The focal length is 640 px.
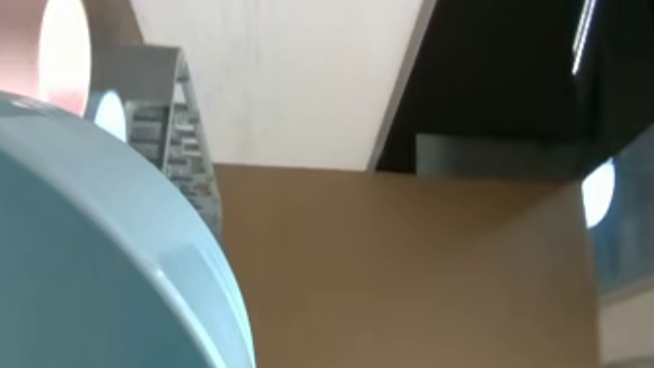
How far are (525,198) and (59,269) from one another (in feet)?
3.970

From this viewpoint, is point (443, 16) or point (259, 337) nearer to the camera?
point (443, 16)

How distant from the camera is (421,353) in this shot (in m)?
1.130

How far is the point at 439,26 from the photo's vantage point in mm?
870

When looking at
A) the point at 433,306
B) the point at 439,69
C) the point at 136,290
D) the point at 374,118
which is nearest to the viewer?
the point at 136,290

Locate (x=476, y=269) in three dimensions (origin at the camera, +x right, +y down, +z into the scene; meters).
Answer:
(0.270, 0.158, 1.196)

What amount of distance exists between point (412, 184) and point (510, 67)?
0.335 metres

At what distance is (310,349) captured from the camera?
111.5cm

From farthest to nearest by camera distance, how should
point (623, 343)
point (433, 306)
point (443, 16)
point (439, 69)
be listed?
point (623, 343)
point (433, 306)
point (439, 69)
point (443, 16)

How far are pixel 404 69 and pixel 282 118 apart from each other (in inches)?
8.69

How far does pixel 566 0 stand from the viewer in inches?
33.84

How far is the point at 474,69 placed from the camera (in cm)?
97.7

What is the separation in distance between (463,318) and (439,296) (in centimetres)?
5.5

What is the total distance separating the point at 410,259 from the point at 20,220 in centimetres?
110.4

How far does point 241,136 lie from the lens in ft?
3.657

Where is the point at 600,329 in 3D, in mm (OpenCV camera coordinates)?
(479, 260, 1171)

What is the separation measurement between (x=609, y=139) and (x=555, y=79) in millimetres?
272

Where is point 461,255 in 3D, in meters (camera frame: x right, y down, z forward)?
(0.243, 0.133, 1.203)

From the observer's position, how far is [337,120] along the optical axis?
1.077 metres

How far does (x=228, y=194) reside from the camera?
121.6 centimetres

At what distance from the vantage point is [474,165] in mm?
1262

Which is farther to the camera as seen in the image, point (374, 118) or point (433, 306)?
point (433, 306)

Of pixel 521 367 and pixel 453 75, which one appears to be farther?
pixel 521 367
